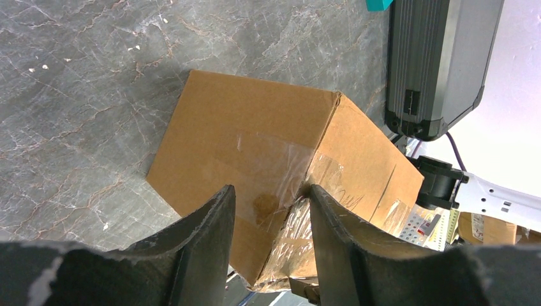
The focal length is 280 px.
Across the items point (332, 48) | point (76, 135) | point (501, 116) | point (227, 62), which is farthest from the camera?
point (501, 116)

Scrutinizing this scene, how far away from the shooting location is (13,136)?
178 mm

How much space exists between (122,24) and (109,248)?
187mm

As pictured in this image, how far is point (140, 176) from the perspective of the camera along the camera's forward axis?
24.3 cm

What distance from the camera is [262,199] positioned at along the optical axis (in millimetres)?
153

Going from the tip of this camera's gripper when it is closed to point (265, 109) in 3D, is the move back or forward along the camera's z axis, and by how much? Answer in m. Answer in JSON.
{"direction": "forward", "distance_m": 0.019}

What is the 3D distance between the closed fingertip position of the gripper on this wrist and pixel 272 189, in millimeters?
2

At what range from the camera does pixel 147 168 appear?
0.806 feet

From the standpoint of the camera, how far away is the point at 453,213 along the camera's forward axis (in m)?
0.976

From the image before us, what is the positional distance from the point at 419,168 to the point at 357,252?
0.502m

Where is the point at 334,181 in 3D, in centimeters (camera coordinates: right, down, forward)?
(3.5, 1.6, 16.2)

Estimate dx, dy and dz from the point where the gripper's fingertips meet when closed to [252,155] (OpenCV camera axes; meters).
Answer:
(-0.011, -0.017, 0.017)

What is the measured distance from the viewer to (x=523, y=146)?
2.116 feet

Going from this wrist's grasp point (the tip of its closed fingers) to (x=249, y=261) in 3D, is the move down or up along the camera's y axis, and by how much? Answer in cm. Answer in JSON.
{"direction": "down", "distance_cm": 3.9}

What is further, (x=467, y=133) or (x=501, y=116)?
(x=467, y=133)

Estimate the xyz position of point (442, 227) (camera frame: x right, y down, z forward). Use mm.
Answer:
(525, 230, 857)

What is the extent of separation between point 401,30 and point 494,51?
32.6cm

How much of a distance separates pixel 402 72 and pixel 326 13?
0.196m

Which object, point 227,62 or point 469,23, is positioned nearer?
point 227,62

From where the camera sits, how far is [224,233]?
11.1cm

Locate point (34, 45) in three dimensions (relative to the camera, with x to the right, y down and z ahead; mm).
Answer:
(-152, -68, 173)

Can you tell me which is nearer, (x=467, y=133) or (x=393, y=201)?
(x=393, y=201)

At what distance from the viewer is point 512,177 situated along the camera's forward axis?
0.694m

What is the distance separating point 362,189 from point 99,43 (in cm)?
21.3

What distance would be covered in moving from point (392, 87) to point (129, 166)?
1.441ft

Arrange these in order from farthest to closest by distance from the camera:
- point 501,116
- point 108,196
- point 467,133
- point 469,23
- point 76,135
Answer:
point 467,133 → point 501,116 → point 469,23 → point 108,196 → point 76,135

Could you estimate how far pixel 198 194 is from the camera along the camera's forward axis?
191 millimetres
